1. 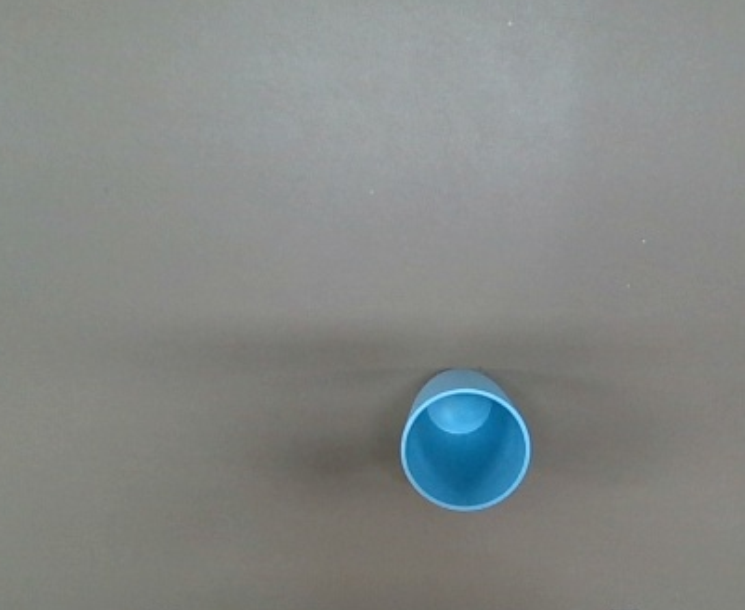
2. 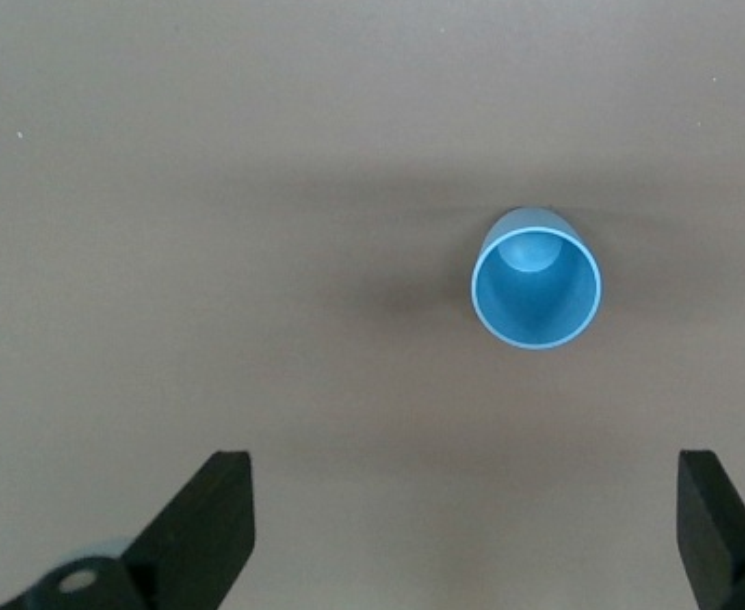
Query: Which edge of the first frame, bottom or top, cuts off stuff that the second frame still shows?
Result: bottom
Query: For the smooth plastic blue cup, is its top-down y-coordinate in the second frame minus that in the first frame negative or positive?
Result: negative
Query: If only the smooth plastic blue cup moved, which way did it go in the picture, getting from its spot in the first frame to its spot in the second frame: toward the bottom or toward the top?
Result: toward the top
